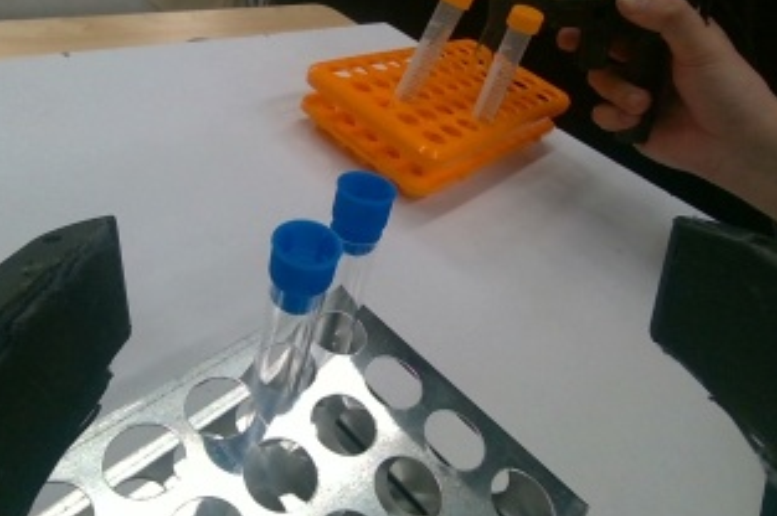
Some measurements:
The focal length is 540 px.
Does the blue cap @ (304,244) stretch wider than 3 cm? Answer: No
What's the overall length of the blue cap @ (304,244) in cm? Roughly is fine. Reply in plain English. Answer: Along its longest axis, the blue cap @ (304,244) measures 2 cm.
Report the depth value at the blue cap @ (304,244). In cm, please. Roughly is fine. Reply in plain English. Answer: In this image, the depth of the blue cap @ (304,244) is roughly 13 cm.
